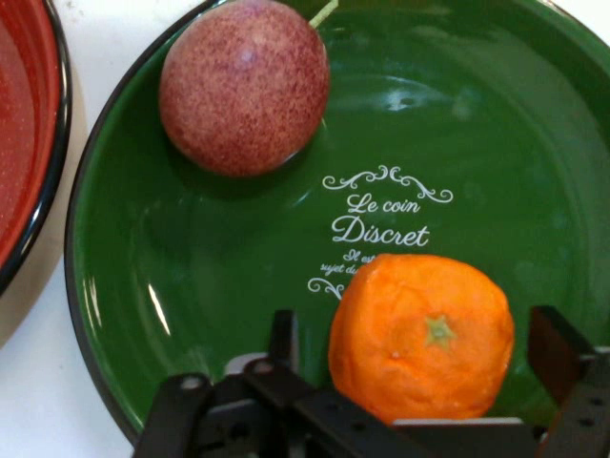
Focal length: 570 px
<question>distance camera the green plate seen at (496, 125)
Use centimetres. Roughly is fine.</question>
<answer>24 cm</answer>
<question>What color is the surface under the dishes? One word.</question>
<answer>White</answer>
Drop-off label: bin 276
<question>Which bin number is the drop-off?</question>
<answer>The drop-off is bin 276.</answer>
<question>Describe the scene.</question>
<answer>A dark-rimmed green plate holds an orange citrus fruit and a reddish-purple, speckled round fruit. Black gripper fingers reach in from the bottom on either side of the citrus fruit. Part of a red dish with a black rim shows at the left, on a white surface.</answer>
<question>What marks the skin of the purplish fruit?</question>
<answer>Fine pale speckles</answer>
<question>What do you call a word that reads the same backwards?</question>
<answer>A palindrome</answer>
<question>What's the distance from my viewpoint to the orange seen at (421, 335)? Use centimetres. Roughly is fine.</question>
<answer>18 cm</answer>
